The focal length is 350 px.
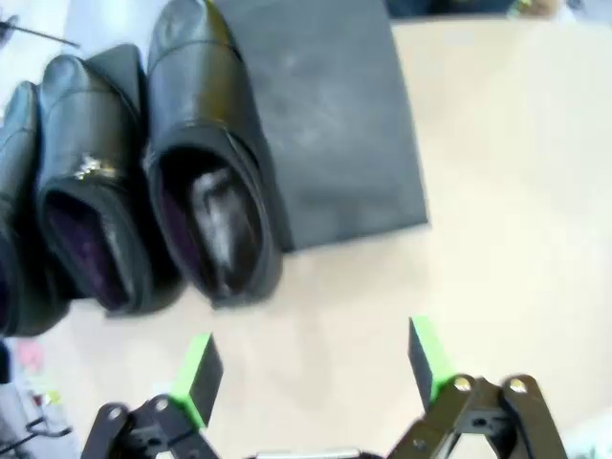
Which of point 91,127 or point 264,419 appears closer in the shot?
point 91,127

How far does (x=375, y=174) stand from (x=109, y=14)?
1.99 metres

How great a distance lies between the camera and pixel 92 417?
37.8 centimetres

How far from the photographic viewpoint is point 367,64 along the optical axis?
26.3 cm

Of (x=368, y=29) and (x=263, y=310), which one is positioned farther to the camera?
(x=263, y=310)

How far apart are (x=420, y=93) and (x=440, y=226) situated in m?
0.15

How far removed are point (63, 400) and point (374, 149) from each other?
1.767ft

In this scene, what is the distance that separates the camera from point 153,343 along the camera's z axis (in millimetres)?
372

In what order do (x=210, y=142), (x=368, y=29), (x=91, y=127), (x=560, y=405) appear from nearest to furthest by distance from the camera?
(x=210, y=142), (x=91, y=127), (x=368, y=29), (x=560, y=405)

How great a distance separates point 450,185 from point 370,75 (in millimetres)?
153

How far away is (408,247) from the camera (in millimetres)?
351

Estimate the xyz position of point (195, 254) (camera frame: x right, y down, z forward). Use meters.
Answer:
(-0.079, 0.014, 0.230)

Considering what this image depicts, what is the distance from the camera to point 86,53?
55.23 inches

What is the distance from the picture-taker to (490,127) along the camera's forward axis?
346 millimetres

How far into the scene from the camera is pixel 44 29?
146.7 cm

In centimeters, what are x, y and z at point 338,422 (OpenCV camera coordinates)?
(3.3, 21.1, 35.3)

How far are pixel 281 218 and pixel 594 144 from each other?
0.41 m

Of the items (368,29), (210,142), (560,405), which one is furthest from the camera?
(560,405)

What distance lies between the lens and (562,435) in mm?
325

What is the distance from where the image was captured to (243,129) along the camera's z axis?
0.22 meters

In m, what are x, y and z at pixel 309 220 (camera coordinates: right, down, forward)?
(0.000, -0.012, 0.292)

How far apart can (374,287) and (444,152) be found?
0.16m

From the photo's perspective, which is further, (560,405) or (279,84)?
(560,405)
